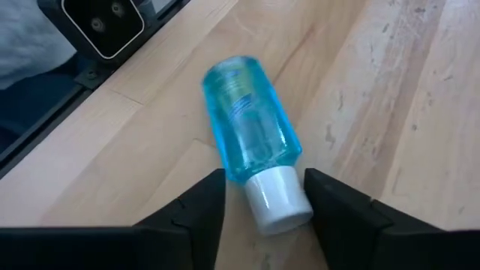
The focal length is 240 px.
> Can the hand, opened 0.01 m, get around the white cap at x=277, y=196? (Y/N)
N
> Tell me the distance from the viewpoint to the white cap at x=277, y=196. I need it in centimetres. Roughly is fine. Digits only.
9
